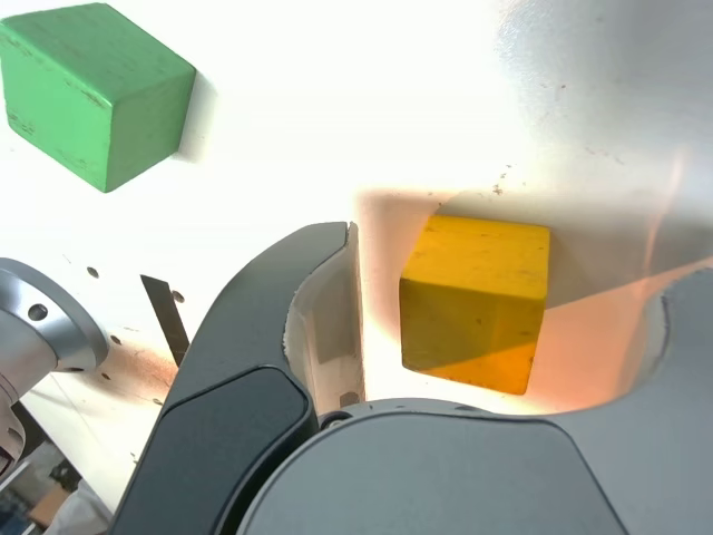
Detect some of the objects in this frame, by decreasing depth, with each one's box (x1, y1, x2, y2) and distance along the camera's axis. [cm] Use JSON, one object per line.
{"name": "green wooden block", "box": [0, 3, 195, 192], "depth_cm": 12.4}
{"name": "yellow wooden block", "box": [400, 215, 549, 395], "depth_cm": 11.1}

